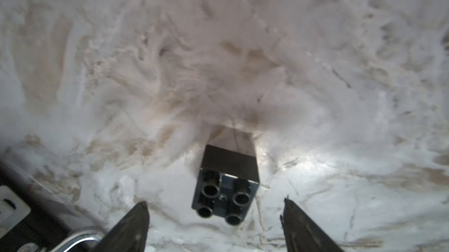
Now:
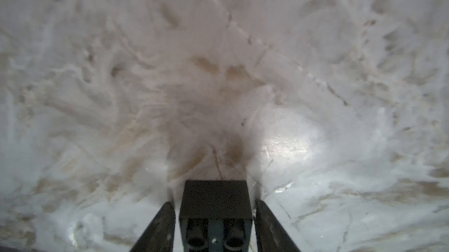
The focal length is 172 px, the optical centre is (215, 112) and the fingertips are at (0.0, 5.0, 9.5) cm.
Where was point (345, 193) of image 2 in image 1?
[351, 174]
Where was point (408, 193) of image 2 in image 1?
[413, 180]
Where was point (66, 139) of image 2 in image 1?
[118, 106]
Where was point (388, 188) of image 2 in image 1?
[393, 172]
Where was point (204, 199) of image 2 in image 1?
[220, 159]
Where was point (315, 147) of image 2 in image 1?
[321, 125]
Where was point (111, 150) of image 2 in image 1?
[151, 118]
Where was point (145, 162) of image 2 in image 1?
[176, 130]
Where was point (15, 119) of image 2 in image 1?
[84, 87]
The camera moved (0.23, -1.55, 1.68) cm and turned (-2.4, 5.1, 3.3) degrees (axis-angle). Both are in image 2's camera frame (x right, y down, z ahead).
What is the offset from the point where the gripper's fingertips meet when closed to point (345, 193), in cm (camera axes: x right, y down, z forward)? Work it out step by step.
In image 1: (351, 174)
Lens distortion: small
Without the rotation = (351, 174) rotated by (2.4, -5.1, -3.3) degrees = (329, 156)
Disparity in y = 156 - 193 = -37 px
Pixels from centre = 156 - 112 = 44 px
Depth = (focal length · move down - pixels from centre · move ahead) / disparity = (172 · (-1.55) - 44 · 1.68) / (-37) = (-266.6 - 73.92) / (-37) = -340.52 / (-37) = 9.2 cm
Right of the camera ≈ 7.0 cm
Down from the camera ≈ 4.0 cm
From the fingertips = (right, down, depth) - fingertips = (7.0, 4.0, 9.2) - (0.0, 5.0, 9.5) = (7.0, -1.0, -0.3) cm
Is that point where the fingertips would close? no
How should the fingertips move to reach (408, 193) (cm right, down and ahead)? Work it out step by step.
In image 1: (413, 180)
Lens distortion: small
Without the rotation = (413, 180) rotated by (2.4, -5.1, -3.3) degrees = (381, 156)
Disparity in y = 156 - 193 = -37 px
Pixels from centre = 156 - 112 = 44 px
Depth = (focal length · move down - pixels from centre · move ahead) / disparity = (172 · (-1.55) - 44 · 1.68) / (-37) = (-266.6 - 73.92) / (-37) = -340.52 / (-37) = 9.2 cm
Right of the camera ≈ 10.3 cm
Down from the camera ≈ 4.1 cm
From the fingertips = (right, down, depth) - fingertips = (10.3, 4.1, 9.2) - (0.0, 5.0, 9.5) = (10.3, -0.9, -0.3) cm
Is that point where the fingertips would close? no
